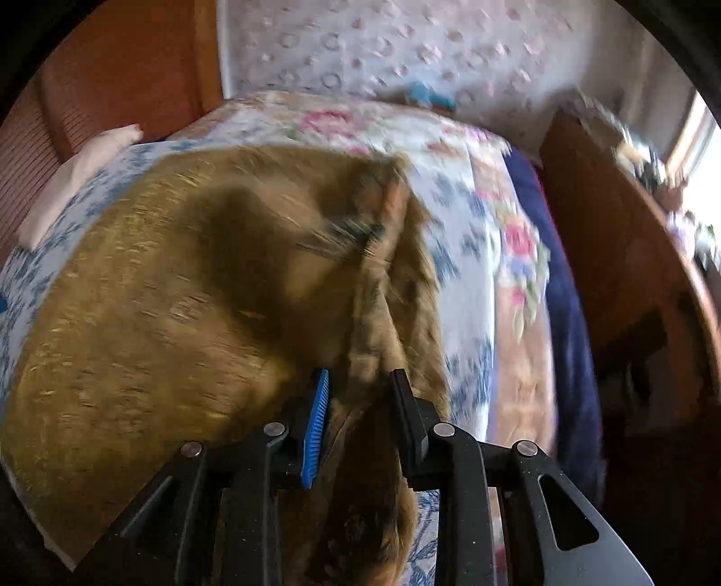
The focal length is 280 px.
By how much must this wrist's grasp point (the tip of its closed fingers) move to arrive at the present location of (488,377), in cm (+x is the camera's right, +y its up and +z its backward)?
(8.9, -1.0, -4.3)

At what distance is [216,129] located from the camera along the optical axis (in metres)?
0.81

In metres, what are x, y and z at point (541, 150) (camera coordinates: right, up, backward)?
(1.320, 1.138, -1.421)

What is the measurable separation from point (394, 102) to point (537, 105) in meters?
0.99

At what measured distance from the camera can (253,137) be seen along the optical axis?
2.630 feet

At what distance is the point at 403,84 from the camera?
1352mm

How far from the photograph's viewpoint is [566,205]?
47.51 inches

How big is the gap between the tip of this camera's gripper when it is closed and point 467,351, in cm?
8.9

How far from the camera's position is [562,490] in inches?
1.86

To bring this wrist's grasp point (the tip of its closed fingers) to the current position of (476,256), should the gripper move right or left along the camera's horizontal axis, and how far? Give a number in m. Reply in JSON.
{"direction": "right", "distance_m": 0.103}

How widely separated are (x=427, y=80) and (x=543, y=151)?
0.94 m

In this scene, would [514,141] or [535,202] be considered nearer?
[535,202]

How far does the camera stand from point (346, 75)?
1354 millimetres

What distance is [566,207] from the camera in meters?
1.20

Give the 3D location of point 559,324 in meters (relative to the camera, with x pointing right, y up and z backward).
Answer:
(0.461, -0.034, -0.513)

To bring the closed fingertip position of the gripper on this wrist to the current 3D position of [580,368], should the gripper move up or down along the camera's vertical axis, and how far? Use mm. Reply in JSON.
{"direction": "down", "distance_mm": 96}

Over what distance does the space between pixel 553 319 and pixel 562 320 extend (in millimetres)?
32

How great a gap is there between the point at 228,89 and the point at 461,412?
2405 mm

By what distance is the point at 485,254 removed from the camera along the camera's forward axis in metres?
0.23

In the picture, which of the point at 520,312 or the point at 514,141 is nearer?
the point at 520,312

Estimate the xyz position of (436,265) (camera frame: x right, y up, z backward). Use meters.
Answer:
(0.062, 0.034, -0.209)

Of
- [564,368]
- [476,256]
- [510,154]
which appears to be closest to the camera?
[476,256]

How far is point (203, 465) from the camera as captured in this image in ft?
0.20

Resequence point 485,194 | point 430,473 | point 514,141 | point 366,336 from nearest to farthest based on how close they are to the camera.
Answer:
point 430,473, point 366,336, point 485,194, point 514,141

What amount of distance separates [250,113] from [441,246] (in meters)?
1.16

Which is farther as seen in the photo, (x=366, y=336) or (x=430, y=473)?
(x=366, y=336)

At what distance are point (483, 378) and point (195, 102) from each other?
1.40 m
